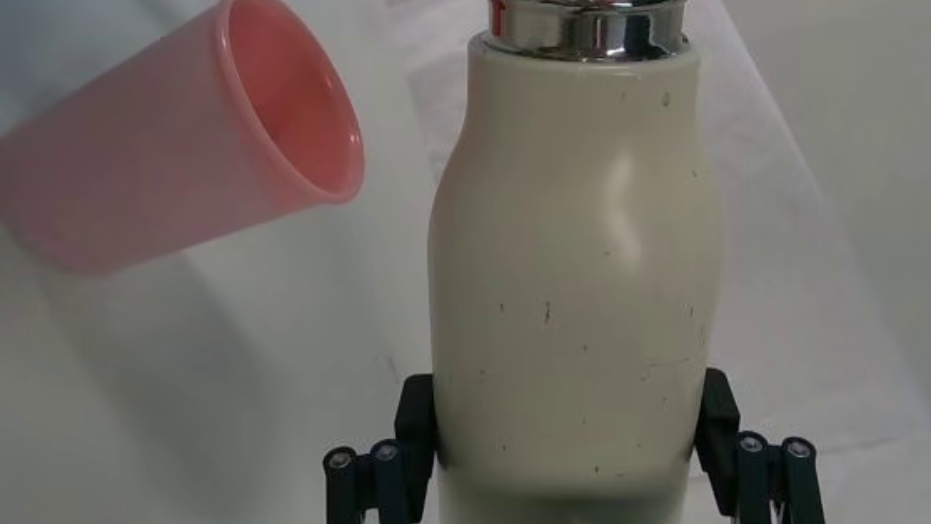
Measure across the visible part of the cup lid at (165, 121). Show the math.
Real size: about 5.7 cm
Edges: (144, 49), (201, 243)
Apparent size = sqrt((201 - 144)^2 + (243 - 49)^2) = 202 px
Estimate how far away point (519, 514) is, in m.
0.15
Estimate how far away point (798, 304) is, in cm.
53.0
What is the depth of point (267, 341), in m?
0.27
